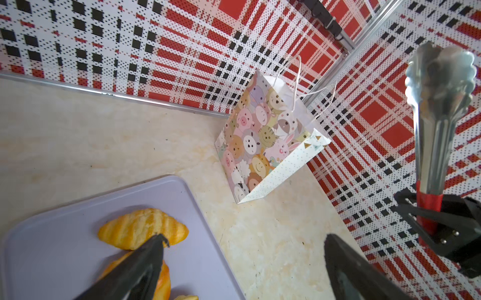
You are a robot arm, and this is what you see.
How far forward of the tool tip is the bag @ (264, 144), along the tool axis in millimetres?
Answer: About 295 mm
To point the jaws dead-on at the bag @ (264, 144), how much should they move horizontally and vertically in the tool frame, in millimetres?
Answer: Right: 53 mm, then down: 82 mm
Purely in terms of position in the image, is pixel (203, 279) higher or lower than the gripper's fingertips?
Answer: Lower
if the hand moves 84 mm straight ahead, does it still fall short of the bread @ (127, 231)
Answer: Yes
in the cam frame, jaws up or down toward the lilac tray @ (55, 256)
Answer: Down
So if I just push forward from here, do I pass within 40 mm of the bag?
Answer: No
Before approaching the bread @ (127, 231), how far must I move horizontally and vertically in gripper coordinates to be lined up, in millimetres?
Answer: Left: 187 mm, then down: 149 mm
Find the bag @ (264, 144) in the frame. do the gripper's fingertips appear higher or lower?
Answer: Lower
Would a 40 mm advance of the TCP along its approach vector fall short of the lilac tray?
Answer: Yes
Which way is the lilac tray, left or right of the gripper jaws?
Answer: Left
